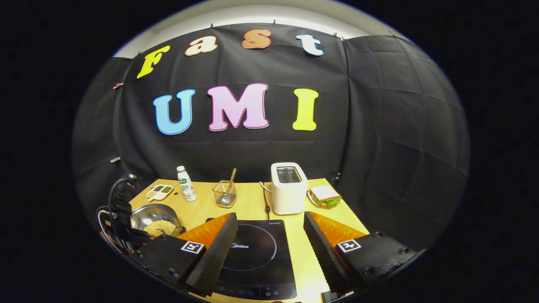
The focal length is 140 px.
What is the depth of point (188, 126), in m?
0.731
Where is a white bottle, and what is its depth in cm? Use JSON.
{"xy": [186, 184], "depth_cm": 53.8}
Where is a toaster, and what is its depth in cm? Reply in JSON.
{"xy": [289, 179], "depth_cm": 49.3}
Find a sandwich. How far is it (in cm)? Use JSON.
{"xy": [324, 196], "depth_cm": 51.6}
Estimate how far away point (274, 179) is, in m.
0.497
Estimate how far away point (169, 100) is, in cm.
63.4
